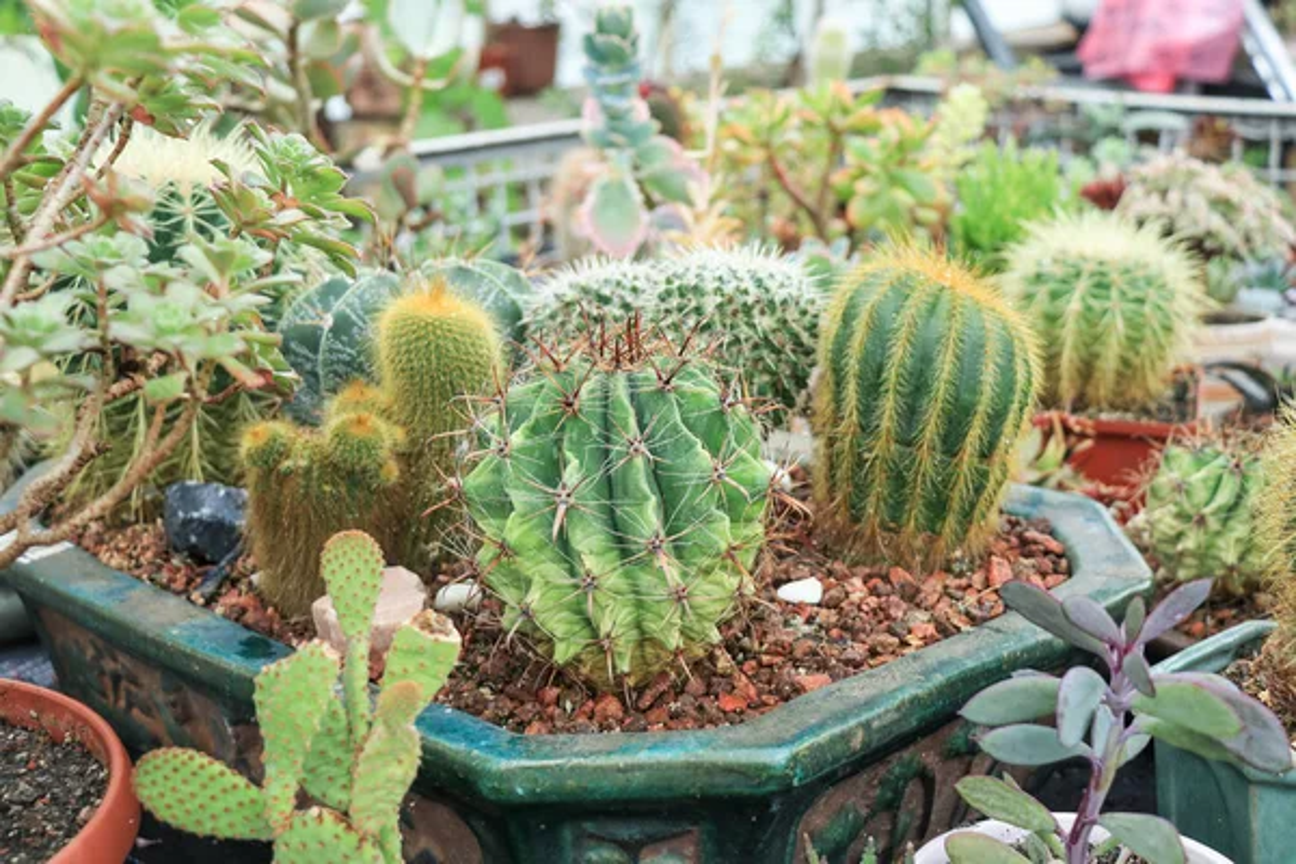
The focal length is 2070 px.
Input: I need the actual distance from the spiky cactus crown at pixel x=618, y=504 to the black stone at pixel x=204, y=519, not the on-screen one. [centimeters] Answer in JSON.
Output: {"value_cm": 26.5}
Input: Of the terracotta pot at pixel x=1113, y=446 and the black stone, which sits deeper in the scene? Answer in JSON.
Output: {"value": "terracotta pot"}
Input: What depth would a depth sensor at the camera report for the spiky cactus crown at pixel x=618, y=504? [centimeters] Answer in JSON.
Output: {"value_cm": 84.0}
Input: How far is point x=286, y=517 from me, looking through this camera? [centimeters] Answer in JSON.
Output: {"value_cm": 92.7}
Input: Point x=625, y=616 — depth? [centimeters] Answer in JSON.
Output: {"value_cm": 85.0}
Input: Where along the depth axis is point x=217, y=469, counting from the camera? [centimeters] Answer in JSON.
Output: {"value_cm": 107.0}
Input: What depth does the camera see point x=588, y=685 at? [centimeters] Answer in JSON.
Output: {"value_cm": 88.2}
